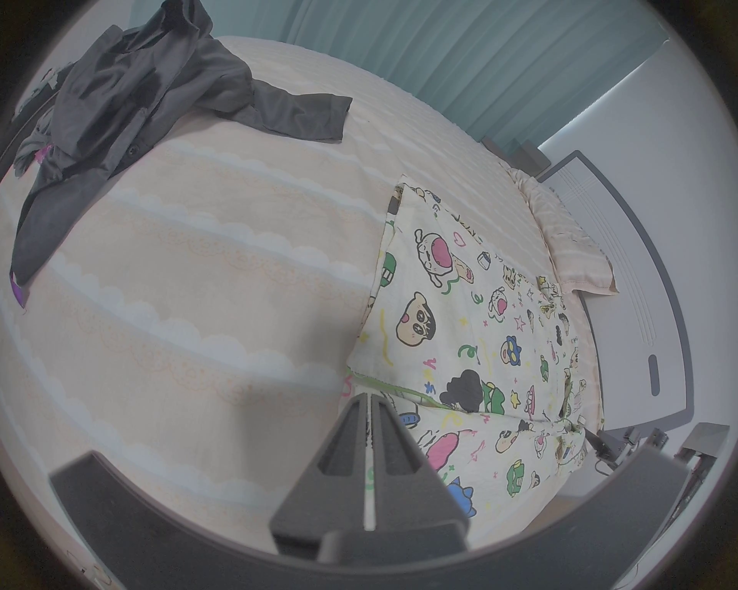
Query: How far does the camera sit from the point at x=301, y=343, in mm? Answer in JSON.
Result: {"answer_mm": 117}
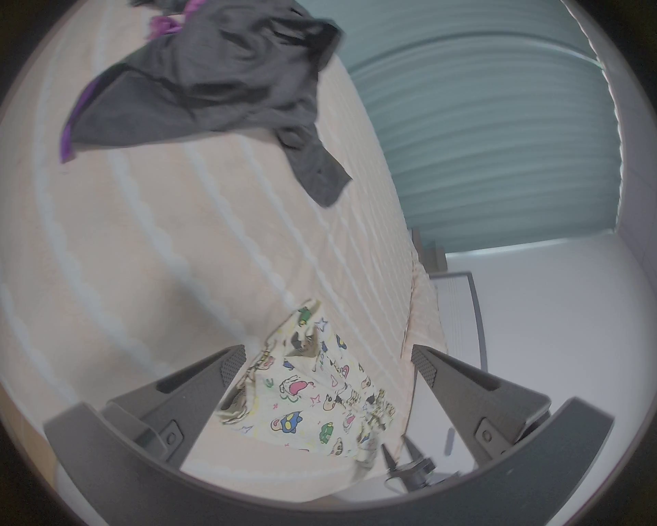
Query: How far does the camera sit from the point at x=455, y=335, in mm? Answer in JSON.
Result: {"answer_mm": 973}
